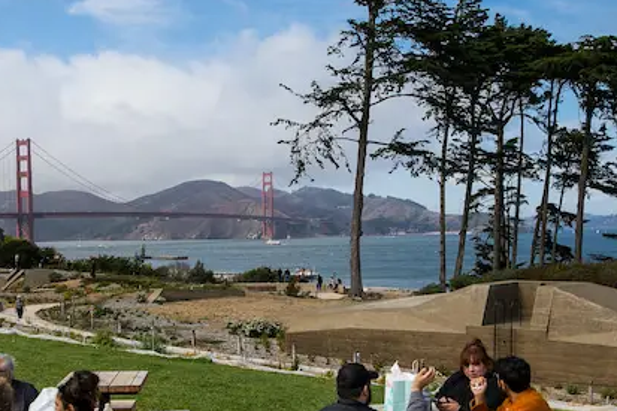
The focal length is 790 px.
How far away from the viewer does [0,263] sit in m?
46.0

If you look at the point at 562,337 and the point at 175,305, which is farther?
the point at 175,305

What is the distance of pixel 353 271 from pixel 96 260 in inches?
801

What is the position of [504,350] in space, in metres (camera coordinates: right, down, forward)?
(3.08, 2.30, 12.64)

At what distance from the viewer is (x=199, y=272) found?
39922 millimetres

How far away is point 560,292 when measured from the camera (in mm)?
12550

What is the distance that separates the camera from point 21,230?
69188mm

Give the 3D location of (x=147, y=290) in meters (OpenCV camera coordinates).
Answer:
(-6.34, 3.34, 30.65)

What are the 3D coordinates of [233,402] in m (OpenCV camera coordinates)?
(-0.79, 2.09, 8.25)

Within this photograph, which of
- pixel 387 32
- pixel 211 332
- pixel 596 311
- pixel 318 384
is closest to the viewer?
pixel 318 384

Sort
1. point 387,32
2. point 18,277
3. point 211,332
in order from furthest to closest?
1. point 18,277
2. point 387,32
3. point 211,332

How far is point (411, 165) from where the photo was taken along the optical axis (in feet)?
87.0

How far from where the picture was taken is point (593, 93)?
84.5ft

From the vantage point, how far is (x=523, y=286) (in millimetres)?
13168

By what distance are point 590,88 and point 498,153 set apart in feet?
12.7

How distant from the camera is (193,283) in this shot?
1459 inches

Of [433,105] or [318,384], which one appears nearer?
[318,384]

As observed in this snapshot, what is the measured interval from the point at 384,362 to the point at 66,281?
2573 centimetres

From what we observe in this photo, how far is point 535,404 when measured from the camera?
13.5 ft

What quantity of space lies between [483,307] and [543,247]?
1617 centimetres

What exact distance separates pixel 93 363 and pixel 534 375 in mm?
6658

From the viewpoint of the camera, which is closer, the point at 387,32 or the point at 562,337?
the point at 562,337

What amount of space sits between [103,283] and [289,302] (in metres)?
11.4
